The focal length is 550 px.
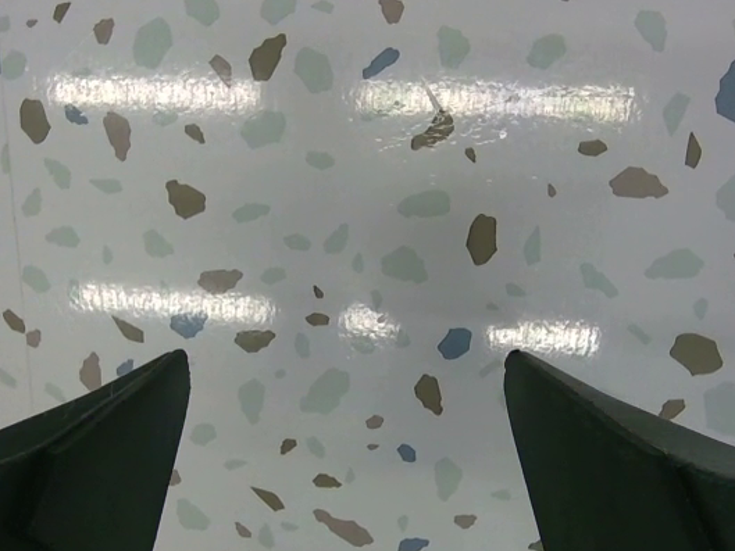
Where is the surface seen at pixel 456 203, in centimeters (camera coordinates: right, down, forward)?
(3.6, -2.9, 22.3)

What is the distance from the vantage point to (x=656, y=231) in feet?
0.707

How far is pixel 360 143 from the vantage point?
22.4 cm

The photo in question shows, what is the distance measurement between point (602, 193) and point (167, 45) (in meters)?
0.185

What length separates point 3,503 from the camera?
6.7 centimetres

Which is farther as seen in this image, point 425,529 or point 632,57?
point 425,529

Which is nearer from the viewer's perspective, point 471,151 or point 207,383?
point 471,151

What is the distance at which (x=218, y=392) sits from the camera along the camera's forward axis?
0.829ft

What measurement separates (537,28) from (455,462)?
0.182 metres

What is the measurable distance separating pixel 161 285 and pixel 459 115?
149 mm

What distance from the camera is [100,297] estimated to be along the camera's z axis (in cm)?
25.2

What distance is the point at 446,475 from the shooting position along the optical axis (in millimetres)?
246

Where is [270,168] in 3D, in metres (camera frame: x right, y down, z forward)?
(-0.041, -0.045, 0.230)

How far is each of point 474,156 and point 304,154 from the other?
2.70 inches

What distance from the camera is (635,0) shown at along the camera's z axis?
202mm

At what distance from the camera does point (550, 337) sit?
0.749 feet

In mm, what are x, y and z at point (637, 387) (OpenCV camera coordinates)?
(112, 47, 227)

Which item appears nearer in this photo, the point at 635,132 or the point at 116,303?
the point at 635,132

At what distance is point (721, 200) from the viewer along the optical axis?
210mm

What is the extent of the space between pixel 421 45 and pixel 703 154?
4.47 inches

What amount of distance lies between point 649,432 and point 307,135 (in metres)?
0.175
